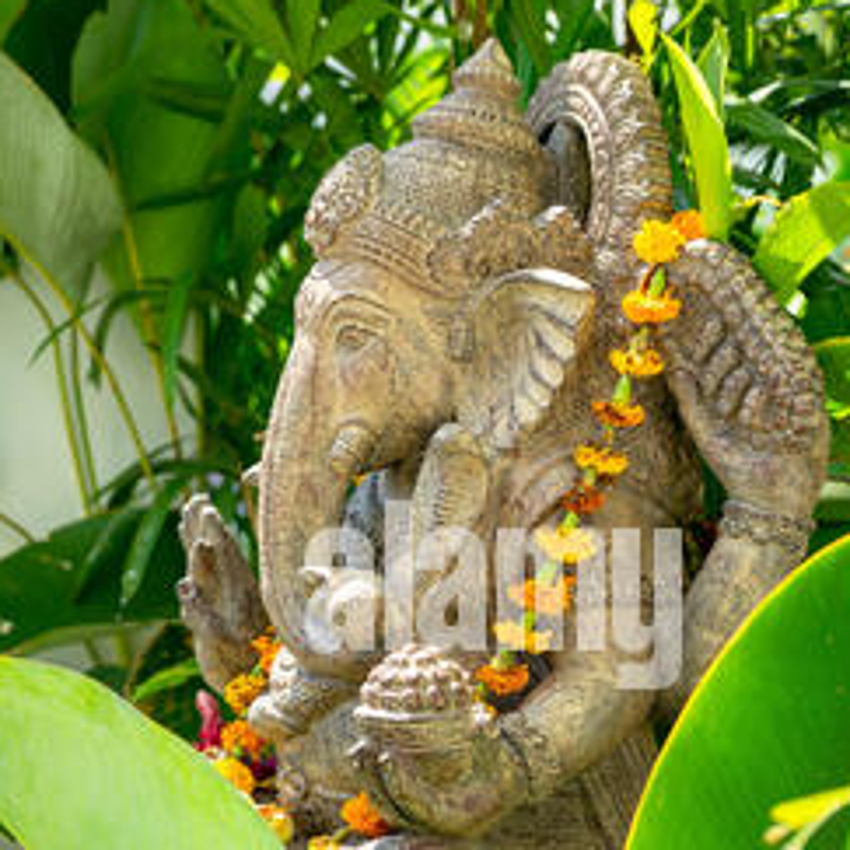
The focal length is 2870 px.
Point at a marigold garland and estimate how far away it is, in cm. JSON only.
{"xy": [592, 463], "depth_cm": 219.8}
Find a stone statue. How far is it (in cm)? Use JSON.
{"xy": [487, 452], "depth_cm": 221.8}
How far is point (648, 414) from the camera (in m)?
2.270
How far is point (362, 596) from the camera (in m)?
2.213
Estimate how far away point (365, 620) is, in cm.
221.5
